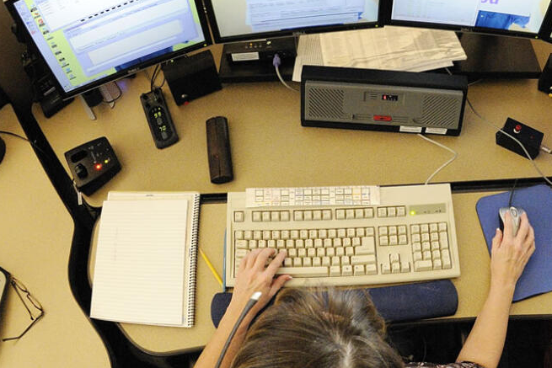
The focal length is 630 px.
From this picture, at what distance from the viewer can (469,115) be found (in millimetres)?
1735

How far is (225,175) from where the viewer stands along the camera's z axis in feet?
5.43

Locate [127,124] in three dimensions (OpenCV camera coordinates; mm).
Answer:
(-410, -171, 1817)

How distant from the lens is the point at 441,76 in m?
1.65

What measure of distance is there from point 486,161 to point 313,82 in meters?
0.51

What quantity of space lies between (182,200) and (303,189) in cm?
30

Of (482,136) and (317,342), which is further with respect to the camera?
(482,136)

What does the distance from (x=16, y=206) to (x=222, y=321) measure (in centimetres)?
67

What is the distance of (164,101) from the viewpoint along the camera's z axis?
5.91 feet

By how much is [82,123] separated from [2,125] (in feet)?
0.74

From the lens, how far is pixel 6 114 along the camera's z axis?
1885 mm

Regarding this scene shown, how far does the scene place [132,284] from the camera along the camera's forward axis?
1.53 meters

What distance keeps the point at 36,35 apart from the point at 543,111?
1345 mm

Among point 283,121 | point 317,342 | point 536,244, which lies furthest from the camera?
point 283,121

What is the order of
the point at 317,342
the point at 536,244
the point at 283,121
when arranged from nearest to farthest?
the point at 317,342 < the point at 536,244 < the point at 283,121

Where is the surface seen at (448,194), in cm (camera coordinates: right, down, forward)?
(43, 3, 155)

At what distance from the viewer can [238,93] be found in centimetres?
186

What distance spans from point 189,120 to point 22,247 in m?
0.52

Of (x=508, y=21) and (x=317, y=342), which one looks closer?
(x=317, y=342)

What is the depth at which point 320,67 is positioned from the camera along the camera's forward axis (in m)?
1.70

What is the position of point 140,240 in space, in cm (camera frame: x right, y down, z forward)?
(-32, 13, 158)

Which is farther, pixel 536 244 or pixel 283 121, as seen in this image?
pixel 283 121

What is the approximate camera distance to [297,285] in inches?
57.9
